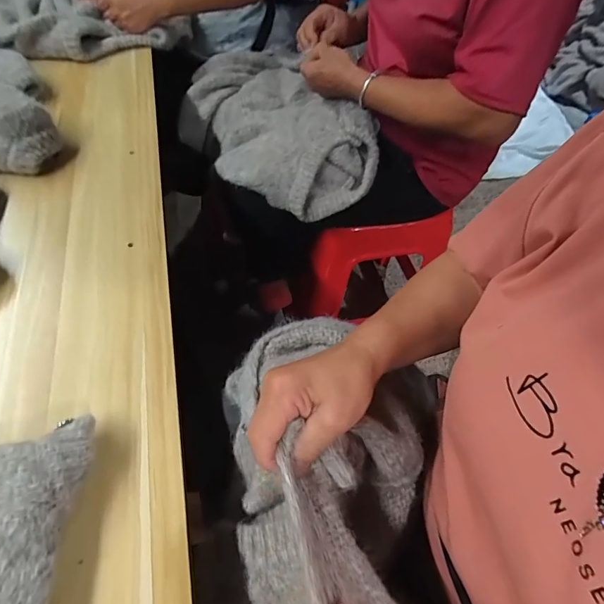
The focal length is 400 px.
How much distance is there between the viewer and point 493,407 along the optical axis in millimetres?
247

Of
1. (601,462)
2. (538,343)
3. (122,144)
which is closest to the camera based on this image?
(601,462)

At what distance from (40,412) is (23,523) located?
0.109 m

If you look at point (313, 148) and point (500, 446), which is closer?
point (500, 446)

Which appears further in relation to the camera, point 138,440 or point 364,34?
point 364,34

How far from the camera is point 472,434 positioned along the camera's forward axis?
0.257m

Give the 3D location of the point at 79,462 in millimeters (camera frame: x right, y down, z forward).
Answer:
(-164, 118, 290)

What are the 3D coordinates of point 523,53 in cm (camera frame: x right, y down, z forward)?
(26.3, -29.6, 48.9)

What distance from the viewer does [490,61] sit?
0.512m

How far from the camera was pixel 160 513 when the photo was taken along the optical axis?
30.7cm

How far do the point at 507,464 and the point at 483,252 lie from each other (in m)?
0.163

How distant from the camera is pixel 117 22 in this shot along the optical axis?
71.9cm

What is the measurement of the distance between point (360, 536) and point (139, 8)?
2.871 feet

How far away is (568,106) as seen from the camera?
2031 millimetres

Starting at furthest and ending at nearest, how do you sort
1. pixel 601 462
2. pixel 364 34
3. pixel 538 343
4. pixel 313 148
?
pixel 364 34, pixel 313 148, pixel 538 343, pixel 601 462

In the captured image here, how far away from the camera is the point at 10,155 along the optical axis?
48.2cm

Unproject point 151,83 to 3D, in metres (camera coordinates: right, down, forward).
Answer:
(-0.271, -0.392, 0.716)

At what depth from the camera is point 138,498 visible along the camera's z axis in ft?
1.022

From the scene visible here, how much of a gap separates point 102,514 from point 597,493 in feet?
1.034

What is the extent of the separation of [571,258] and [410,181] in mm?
589

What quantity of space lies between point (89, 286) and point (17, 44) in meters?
0.532

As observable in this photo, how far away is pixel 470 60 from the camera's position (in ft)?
1.739

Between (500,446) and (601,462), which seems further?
(500,446)
